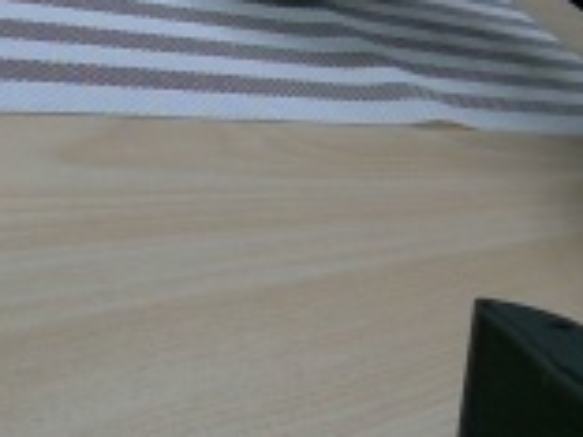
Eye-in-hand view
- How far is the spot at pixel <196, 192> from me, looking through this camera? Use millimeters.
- around 222 millimeters
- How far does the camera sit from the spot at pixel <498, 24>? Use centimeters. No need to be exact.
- around 50 centimeters
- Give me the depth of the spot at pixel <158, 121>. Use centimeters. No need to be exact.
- around 24 centimeters
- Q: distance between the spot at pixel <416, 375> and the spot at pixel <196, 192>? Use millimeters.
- around 75 millimeters
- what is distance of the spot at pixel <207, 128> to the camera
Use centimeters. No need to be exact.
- around 25 centimeters
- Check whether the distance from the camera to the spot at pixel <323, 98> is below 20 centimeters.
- nope
